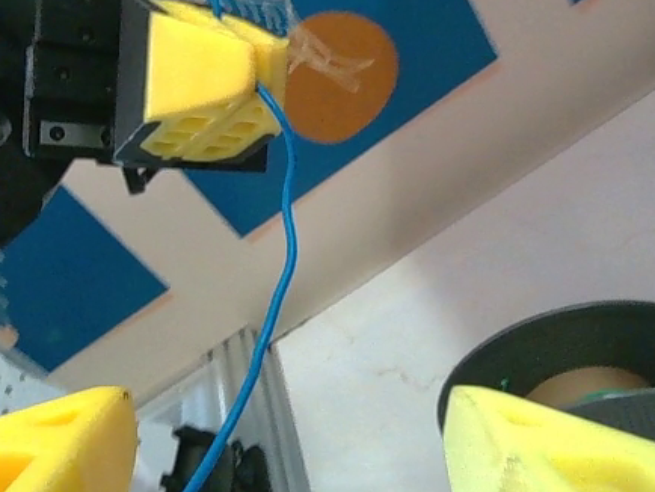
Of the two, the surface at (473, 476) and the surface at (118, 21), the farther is the surface at (118, 21).
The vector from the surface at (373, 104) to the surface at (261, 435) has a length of 430 mm.
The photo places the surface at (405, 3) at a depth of 699 mm.
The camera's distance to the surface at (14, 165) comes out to 304 mm.
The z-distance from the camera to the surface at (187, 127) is 189 mm.
